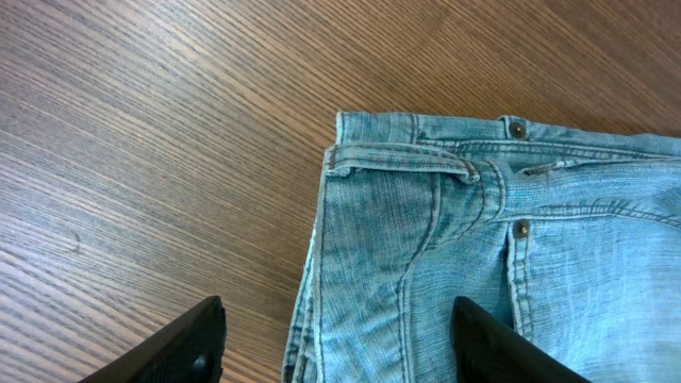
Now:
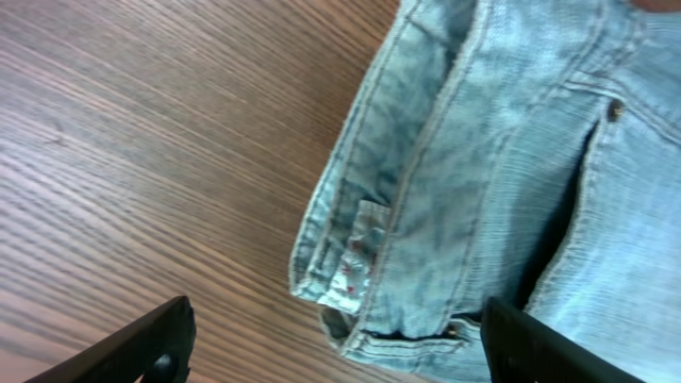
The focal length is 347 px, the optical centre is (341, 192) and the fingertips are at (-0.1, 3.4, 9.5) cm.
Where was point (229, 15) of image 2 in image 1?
[226, 141]
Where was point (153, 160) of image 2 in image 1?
[158, 261]
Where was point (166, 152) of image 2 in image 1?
[170, 254]
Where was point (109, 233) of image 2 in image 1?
[114, 329]
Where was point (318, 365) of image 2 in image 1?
out of view
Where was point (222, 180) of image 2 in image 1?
[219, 276]
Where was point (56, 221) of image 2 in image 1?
[67, 321]
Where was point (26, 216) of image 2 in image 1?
[39, 318]
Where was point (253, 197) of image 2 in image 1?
[247, 289]
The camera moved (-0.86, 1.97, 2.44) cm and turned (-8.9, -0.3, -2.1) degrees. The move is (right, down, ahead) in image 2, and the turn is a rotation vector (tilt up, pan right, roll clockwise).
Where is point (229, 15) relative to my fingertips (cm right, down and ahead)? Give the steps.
Same point in image 1: (226, 141)
Lens distortion: small
Corrected for the turn = (226, 141) rotated by (8.9, 0.3, 2.1) degrees = (227, 80)
Shift in y = 80 - 15 = 65 px
Pixels from centre = 80 - 192 = -112 px
Depth = (focal length * move down - pixels from centre * move ahead) / shift = (347 * 1.97 - (-112) * 2.44) / 65 = (683.59 - (-273.28)) / 65 = 956.87 / 65 = 14.7 cm
Right of the camera = (x - centre x) * depth / focal length = (229 - 341) * 14.7 / 347 = -4.7 cm
Down from the camera = (y - centre y) * depth / focal length = (15 - 192) * 14.7 / 347 = -7.5 cm
Offset = (right, down, depth) - fingertips = (-4.7, -7.5, 14.7) - (-0.1, 3.4, 9.5) = (-4.6, -10.9, 5.2) cm
Between the fingers? no
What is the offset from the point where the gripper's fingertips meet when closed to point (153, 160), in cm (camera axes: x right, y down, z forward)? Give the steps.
Same point in image 1: (158, 261)
Lens distortion: small
Corrected for the turn = (158, 261) rotated by (8.9, 0.3, 2.1) degrees = (162, 200)
Shift in y = 200 - 160 = 40 px
Pixels from centre = 200 - 192 = 8 px
Depth = (focal length * move down - pixels from centre * move ahead) / shift = (347 * 1.97 - 8 * 2.44) / 40 = (683.59 - 19.52) / 40 = 664.07 / 40 = 16.6 cm
Right of the camera = (x - centre x) * depth / focal length = (153 - 341) * 16.6 / 347 = -9.0 cm
Down from the camera = (y - centre y) * depth / focal length = (160 - 192) * 16.6 / 347 = -1.5 cm
Offset = (right, down, depth) - fingertips = (-9.0, -1.5, 16.6) - (-0.1, 3.4, 9.5) = (-8.9, -4.9, 7.1) cm
Between the fingers? no
